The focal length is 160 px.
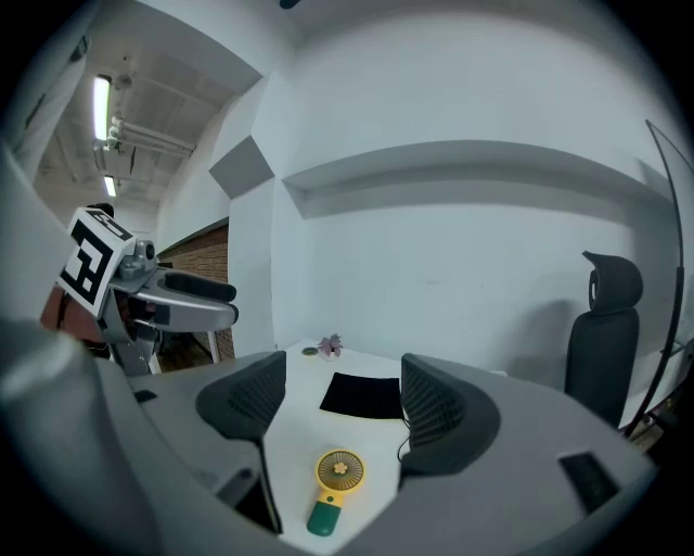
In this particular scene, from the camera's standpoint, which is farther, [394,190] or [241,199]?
[241,199]

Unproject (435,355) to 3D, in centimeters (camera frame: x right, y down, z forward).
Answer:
(33.8, 31.0, 54.3)

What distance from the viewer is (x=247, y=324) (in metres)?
0.726

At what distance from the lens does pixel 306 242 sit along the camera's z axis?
772 millimetres

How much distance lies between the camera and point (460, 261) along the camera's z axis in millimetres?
500

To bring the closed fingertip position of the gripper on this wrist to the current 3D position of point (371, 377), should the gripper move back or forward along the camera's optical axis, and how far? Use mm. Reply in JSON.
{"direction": "forward", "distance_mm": 341}

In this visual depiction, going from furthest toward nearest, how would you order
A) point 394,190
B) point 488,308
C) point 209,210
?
point 209,210 > point 394,190 > point 488,308

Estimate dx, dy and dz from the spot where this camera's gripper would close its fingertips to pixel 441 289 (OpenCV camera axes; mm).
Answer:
(344, 1, 425)

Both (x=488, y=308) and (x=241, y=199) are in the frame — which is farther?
(x=241, y=199)

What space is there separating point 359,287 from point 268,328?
0.431 m

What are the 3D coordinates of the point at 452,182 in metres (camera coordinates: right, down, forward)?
(0.383, -0.329, 0.487)

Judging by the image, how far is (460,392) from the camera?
4.2cm

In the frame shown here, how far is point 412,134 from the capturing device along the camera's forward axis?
393mm

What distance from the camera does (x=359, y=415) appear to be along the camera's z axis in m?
0.304

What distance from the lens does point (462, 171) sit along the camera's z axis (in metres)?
0.464

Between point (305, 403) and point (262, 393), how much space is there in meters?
0.383

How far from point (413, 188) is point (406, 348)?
2.015 feet

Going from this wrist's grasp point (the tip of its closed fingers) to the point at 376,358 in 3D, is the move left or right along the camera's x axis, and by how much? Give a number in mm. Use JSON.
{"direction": "right", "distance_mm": 118}

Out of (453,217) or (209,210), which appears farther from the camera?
(209,210)

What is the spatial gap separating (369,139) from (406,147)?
0.126 meters

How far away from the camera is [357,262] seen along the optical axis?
664 mm

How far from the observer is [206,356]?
1554 millimetres

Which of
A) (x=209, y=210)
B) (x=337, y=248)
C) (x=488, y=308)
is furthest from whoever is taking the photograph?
(x=209, y=210)

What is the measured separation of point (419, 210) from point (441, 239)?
0.442ft

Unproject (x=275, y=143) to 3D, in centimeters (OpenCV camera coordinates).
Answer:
(-31.0, -57.3, 57.6)

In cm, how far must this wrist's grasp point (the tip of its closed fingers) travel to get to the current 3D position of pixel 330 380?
41.8

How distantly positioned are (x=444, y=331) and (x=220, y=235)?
169.4 cm
